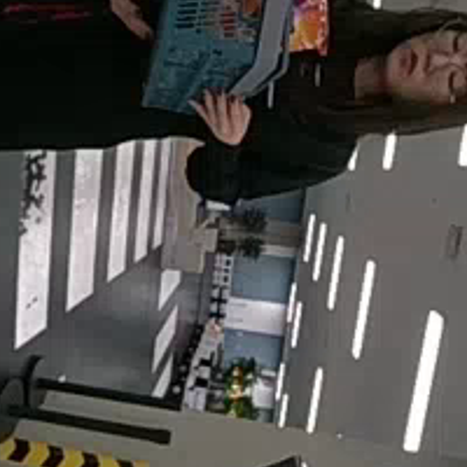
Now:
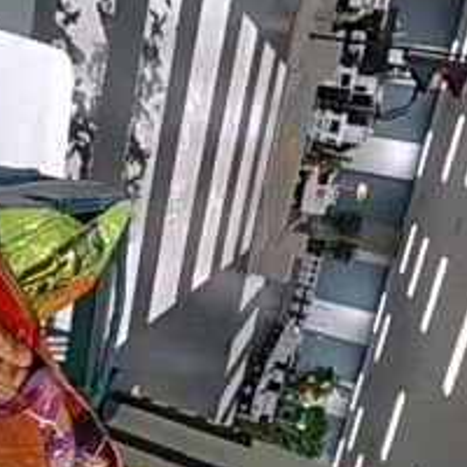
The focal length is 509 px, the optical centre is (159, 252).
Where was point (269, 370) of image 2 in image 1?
[195, 367]
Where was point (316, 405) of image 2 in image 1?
[243, 395]
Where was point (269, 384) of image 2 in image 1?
[196, 380]
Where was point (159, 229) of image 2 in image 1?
[68, 216]
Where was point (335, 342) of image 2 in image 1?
[254, 336]
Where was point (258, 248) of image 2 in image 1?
[169, 242]
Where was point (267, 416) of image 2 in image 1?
[198, 410]
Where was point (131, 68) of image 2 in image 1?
hidden
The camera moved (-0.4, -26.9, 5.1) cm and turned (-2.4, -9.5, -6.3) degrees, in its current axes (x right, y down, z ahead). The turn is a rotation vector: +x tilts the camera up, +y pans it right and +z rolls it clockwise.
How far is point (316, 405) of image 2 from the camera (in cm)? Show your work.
Match in image 1: (243, 395)
Lens distortion: small
Without the rotation = (243, 395) rotated by (2.4, 9.5, 6.3) degrees = (315, 391)
Disparity in y = 391 - 405 = -14 px
Pixels from centre = 391 - 252 = 139 px
Depth = (focal length * move down - pixels from centre * move ahead) / disparity = (509 * (-26.9) - 139 * 5.1) / (-14) = (-13692.1 - 708.9) / (-14) = -14401 / (-14) = 1028.6 cm
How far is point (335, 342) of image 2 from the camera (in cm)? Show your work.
Match in image 1: (254, 336)
Lens distortion: small
Without the rotation = (254, 336) rotated by (2.4, 9.5, 6.3) degrees = (335, 333)
Disparity in y = 333 - 342 = -9 px, too small to triangulate
Estimated depth ≈ 1413.9 cm
